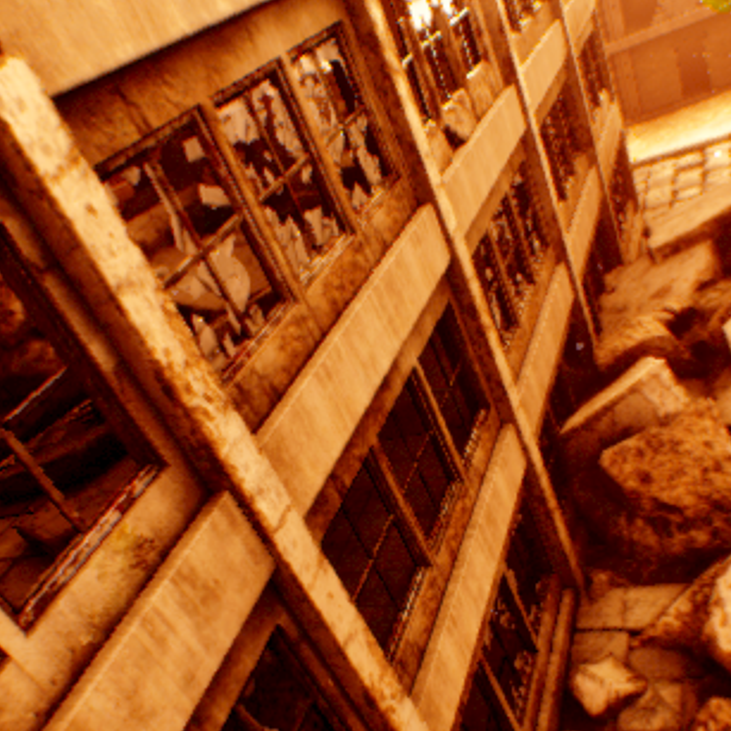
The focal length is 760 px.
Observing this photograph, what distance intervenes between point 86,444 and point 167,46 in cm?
294

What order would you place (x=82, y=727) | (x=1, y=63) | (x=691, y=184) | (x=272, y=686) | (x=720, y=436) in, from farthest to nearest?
(x=691, y=184), (x=720, y=436), (x=272, y=686), (x=1, y=63), (x=82, y=727)

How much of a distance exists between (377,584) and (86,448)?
144 inches

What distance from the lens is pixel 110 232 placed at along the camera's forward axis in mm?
4460

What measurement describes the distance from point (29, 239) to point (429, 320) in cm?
501

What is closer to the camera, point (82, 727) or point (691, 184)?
point (82, 727)

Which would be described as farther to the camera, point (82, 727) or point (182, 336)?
point (182, 336)

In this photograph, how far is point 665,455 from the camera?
11.0m

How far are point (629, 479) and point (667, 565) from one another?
4.73 ft

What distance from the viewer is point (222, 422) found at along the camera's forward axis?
16.1 feet

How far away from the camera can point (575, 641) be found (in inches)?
411

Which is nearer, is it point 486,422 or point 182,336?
point 182,336

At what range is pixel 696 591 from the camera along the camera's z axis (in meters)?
10.1

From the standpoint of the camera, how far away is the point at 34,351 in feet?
28.3

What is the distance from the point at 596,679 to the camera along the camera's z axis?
9.35 metres

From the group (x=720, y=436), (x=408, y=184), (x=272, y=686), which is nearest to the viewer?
(x=272, y=686)

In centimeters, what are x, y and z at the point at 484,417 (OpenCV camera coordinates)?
(152, 72, 963)

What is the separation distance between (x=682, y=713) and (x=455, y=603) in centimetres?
385

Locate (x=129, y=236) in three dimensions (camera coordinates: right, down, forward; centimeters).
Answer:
(-133, -68, 458)

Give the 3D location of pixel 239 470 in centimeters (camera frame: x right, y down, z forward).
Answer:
(-81, 71, 493)

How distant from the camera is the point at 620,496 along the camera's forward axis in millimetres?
11437

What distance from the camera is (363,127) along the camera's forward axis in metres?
8.74

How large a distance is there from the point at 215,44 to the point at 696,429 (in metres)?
8.36
